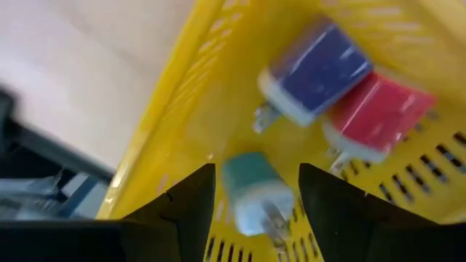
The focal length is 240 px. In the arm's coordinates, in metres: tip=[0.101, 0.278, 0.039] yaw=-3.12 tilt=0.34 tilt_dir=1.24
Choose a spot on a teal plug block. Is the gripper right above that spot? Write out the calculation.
Teal plug block: at (251, 191)
Where the gripper would land: (259, 132)
Offset right in the picture ≈ -0.002 m
Offset up in the picture ≈ -0.010 m
Picture right, in the arm's axes = (cos(yaw), sin(yaw)) = (cos(-3.12), sin(-3.12)) = (-1.000, -0.022)
Picture up, in the arm's axes = (-sin(yaw), cos(yaw)) = (0.022, -1.000)
Move = offset right × picture right + offset up × picture up = -0.002 × (-1.000, -0.022) + (-0.010) × (0.022, -1.000) = (0.002, 0.010) m
Goal = tip + move = (0.101, 0.278) + (0.002, 0.010) = (0.103, 0.288) m
Distance to move = √(0.002² + 0.010²) = 0.010 m
Lined up (within 0.02 m)? 0.010 < 0.02, so yes
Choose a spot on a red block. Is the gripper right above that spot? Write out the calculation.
Red block: at (378, 112)
Where the gripper would land: (259, 132)
Offset right in the picture ≈ 0.044 m
Offset up in the picture ≈ 0.033 m
Picture right, in the arm's axes = (cos(yaw), sin(yaw)) = (cos(-3.12), sin(-3.12)) = (-1.000, -0.022)
Picture up, in the arm's axes = (-sin(yaw), cos(yaw)) = (0.022, -1.000)
Move = offset right × picture right + offset up × picture up = 0.044 × (-1.000, -0.022) + 0.033 × (0.022, -1.000) = (-0.043, -0.034) m
Goal = tip + move = (0.101, 0.278) + (-0.043, -0.034) = (0.058, 0.244) m
Distance to move = √((-0.043)² + (-0.034)²) = 0.055 m
Lined up (within 0.02 m)? 0.055 ≥ 0.02, so no
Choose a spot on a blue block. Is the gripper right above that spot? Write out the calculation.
Blue block: at (317, 69)
Where the gripper would land: (259, 132)
Offset right in the picture ≈ 0.017 m
Offset up in the picture ≈ 0.050 m
Picture right, in the arm's axes = (cos(yaw), sin(yaw)) = (cos(-3.12), sin(-3.12)) = (-1.000, -0.022)
Picture up, in the arm's axes = (-sin(yaw), cos(yaw)) = (0.022, -1.000)
Move = offset right × picture right + offset up × picture up = 0.017 × (-1.000, -0.022) + 0.050 × (0.022, -1.000) = (-0.016, -0.050) m
Goal = tip + move = (0.101, 0.278) + (-0.016, -0.050) = (0.085, 0.228) m
Distance to move = √((-0.016)² + (-0.050)²) = 0.052 m
Lined up (within 0.02 m)? 0.052 ≥ 0.02, so no
